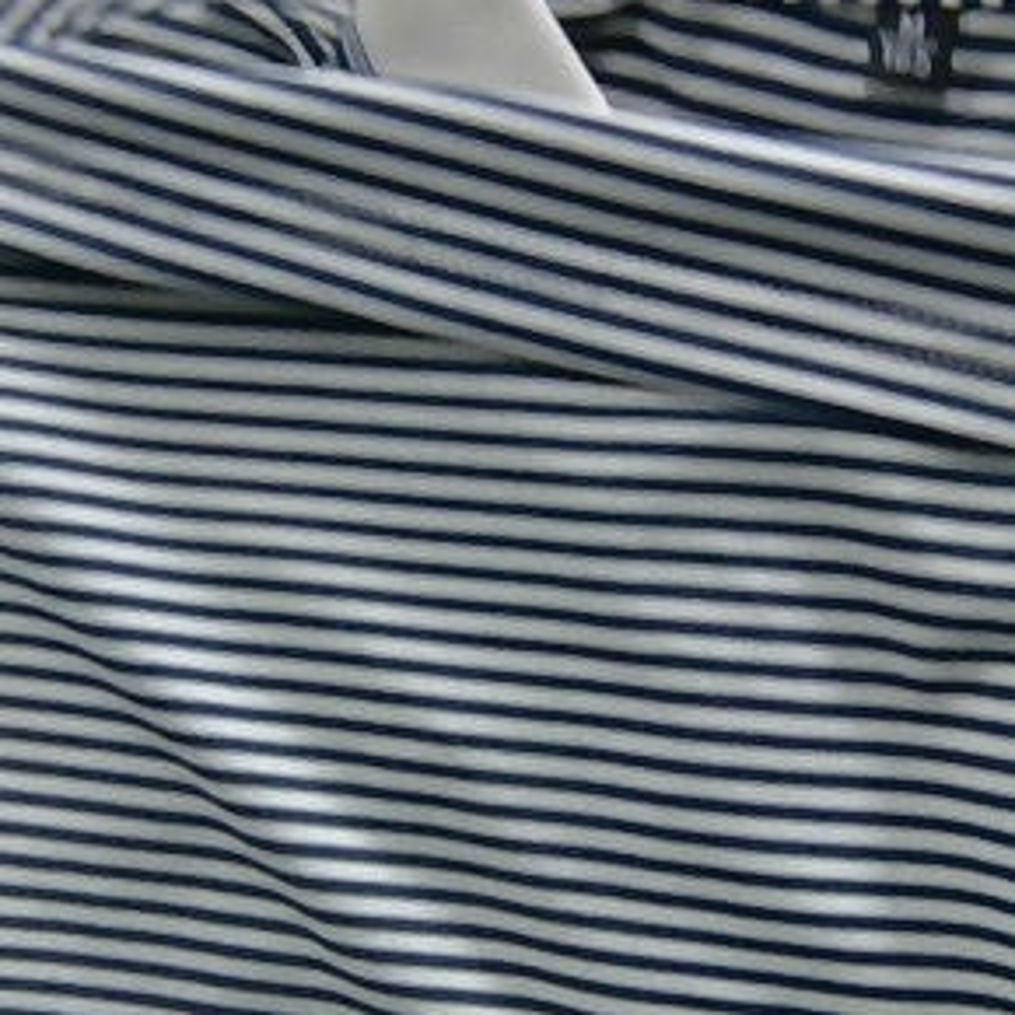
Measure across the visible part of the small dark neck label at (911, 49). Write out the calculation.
True span ~ 1.4 cm
Endpoints: (908, 87), (916, 3)
Span in pixels = sqrt((916 - 908)**2 + (87 - 3)**2) = 84 px
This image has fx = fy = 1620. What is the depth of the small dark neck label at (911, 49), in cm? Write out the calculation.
Distance from the camera = focal length * true span / span in pixels = 1620 * 1.4 / 84 = 27.0 cm
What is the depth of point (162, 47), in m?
0.299
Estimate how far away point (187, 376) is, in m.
0.305
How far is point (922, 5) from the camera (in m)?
0.276
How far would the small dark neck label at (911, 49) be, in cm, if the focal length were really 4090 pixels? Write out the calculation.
Distance from the camera = focal length * true span / span in pixels = 4090 * 1.4 / 84 = 68.2 cm
